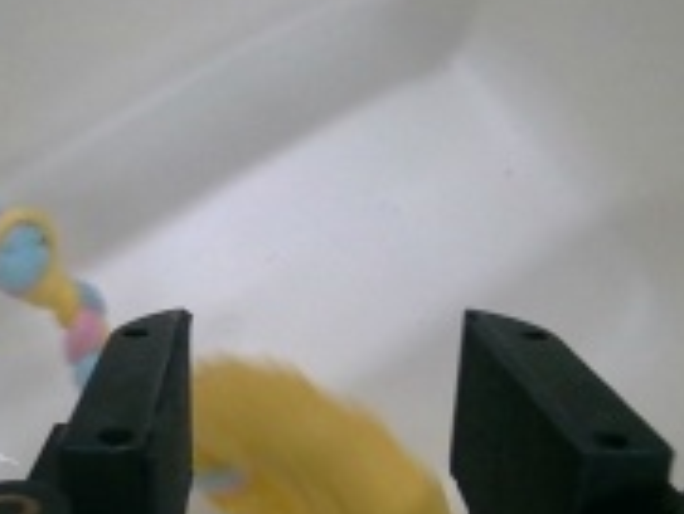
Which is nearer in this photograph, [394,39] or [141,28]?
[141,28]

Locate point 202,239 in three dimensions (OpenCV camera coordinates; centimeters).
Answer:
(-4.3, -0.5, 24.7)

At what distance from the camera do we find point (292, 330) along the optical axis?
0.243 meters

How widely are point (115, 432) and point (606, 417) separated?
0.047 m

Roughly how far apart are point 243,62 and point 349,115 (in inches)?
1.48

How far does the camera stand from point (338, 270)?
0.252 metres

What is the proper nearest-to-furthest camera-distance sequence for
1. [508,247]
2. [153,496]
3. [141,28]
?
[153,496], [141,28], [508,247]

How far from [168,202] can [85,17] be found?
5.8cm

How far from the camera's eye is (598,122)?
255 mm

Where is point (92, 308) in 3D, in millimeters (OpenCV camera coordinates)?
(-73, 15, 232)

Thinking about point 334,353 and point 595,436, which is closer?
point 595,436

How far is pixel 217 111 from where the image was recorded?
0.854ft

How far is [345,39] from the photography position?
275mm

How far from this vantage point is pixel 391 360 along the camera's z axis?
244 mm

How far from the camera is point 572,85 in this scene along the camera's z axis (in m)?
0.256

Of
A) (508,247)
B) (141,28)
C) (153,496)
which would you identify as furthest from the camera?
(508,247)

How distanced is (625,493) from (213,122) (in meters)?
0.205

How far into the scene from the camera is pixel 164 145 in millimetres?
254

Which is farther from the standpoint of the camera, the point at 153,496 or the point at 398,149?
the point at 398,149

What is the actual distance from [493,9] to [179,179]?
4.30 inches

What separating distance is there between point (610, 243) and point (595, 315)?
0.023 m

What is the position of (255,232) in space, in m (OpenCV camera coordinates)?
(-0.027, -0.007, 0.251)

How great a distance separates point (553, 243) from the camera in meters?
0.265
